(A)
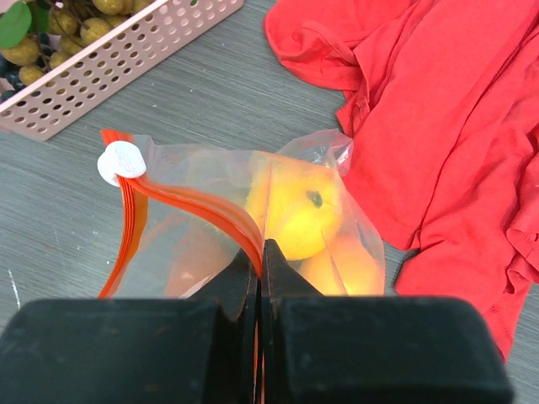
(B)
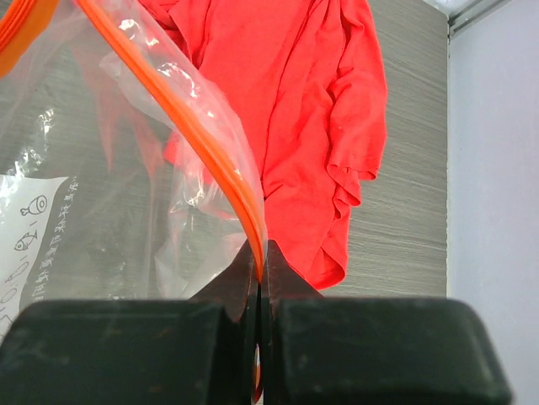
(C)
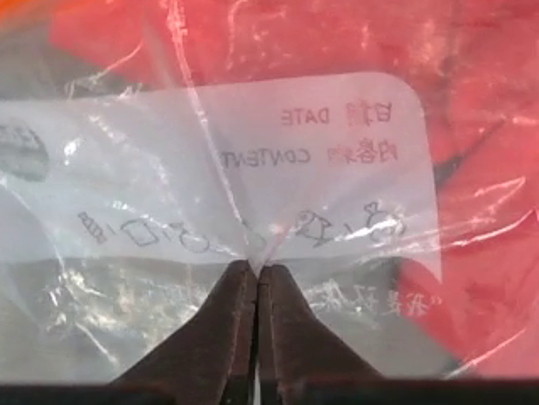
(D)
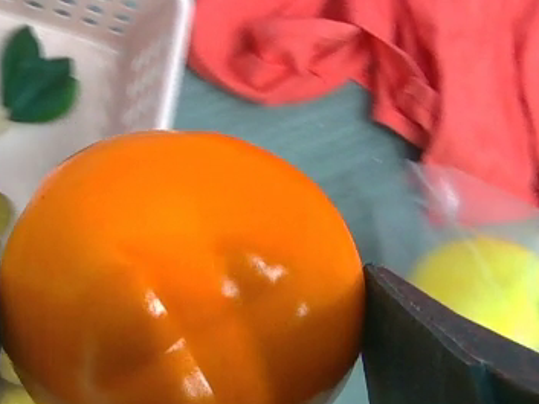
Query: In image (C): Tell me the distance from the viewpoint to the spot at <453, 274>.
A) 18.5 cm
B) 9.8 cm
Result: A
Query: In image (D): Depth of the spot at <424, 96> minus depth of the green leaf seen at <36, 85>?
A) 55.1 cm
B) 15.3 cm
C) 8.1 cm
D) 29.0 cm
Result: C
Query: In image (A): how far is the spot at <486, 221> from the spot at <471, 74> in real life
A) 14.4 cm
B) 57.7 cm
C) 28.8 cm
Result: A
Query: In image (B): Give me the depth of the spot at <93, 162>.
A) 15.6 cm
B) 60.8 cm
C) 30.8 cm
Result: C
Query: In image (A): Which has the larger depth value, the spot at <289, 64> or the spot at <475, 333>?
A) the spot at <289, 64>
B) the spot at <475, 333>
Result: A
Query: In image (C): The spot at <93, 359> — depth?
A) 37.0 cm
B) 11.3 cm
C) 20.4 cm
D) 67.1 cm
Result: C
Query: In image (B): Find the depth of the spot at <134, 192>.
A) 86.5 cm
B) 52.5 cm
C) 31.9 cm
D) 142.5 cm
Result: C
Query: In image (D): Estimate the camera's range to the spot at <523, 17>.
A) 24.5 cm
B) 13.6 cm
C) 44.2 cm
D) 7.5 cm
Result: C
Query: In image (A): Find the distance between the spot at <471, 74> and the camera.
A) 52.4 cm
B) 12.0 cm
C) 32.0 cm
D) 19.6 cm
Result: C
